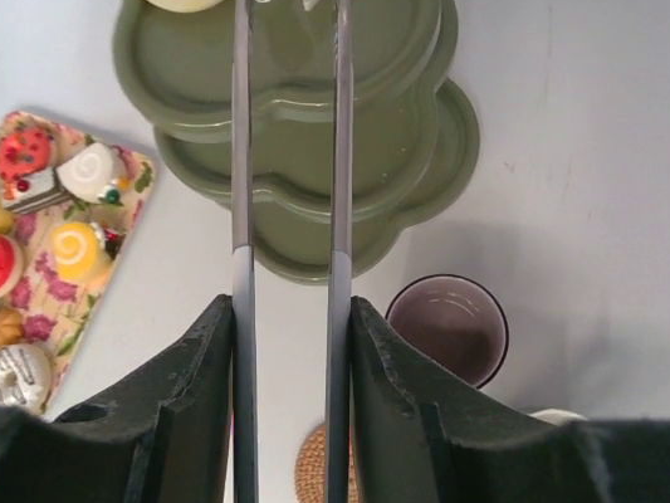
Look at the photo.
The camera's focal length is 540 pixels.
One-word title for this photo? Tableware
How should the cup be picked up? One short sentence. Grip it gently by the rim and keep it upright.
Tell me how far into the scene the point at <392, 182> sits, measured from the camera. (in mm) Somewhere near 377 mm.
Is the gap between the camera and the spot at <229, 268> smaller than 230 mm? no
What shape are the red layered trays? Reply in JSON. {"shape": "scalloped, with rounded lobes", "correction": "the layered trays are green, not red"}
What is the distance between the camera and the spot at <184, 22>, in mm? Estimated at 295 mm.
